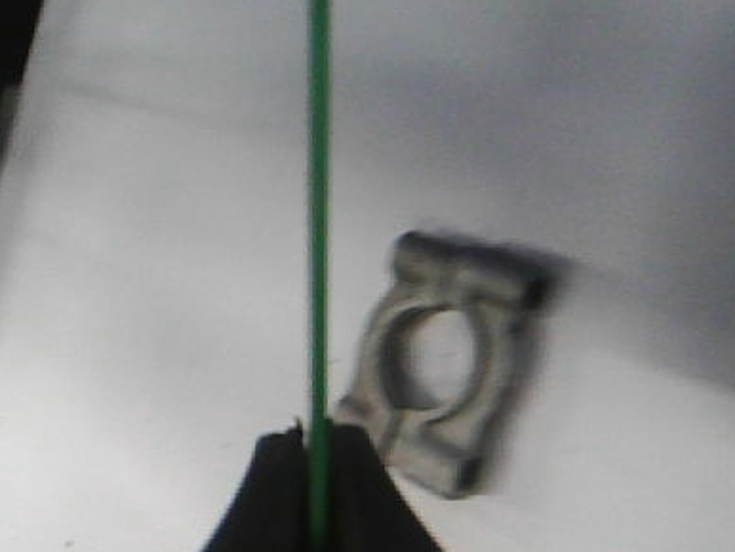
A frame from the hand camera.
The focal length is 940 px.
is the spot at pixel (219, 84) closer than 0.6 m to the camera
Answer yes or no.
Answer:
yes
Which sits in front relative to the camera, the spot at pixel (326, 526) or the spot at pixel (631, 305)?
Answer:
the spot at pixel (326, 526)
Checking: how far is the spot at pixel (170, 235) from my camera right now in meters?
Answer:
0.297 m
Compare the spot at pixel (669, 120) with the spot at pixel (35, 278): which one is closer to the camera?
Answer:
the spot at pixel (669, 120)
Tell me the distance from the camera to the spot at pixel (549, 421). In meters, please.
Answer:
0.205 m
